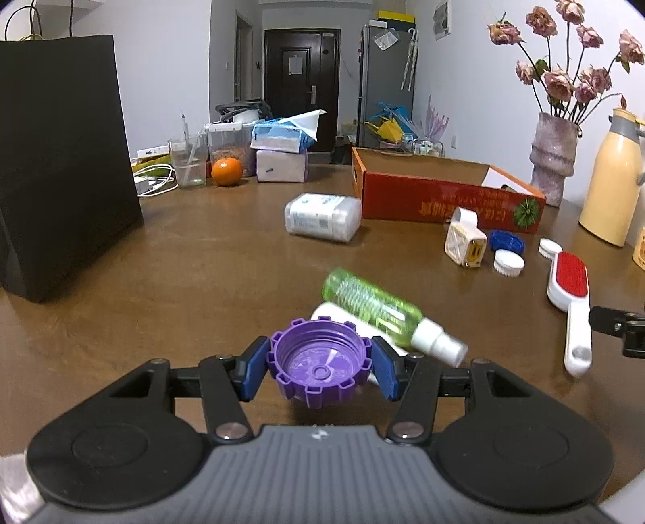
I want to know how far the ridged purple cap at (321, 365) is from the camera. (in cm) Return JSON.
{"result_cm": 14.3}

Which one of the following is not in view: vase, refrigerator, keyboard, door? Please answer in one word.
Keyboard

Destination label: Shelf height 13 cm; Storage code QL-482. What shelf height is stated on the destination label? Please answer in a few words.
13 cm

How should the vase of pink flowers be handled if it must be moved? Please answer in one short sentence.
It should be held securely by its body and kept upright so that it does not tip over.

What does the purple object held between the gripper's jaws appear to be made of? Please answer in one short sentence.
It appears to be made of plastic.

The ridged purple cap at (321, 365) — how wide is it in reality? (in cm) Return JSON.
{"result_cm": 4.6}

